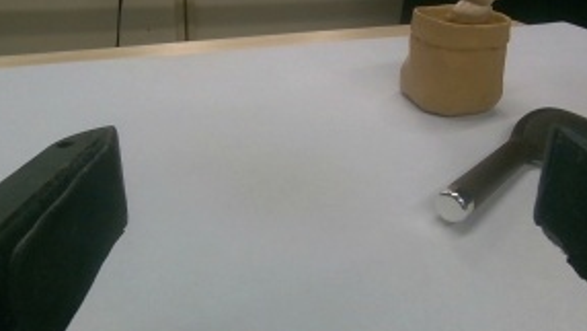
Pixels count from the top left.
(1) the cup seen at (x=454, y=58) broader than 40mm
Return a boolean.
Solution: True
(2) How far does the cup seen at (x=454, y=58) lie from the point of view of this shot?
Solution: 34.2cm
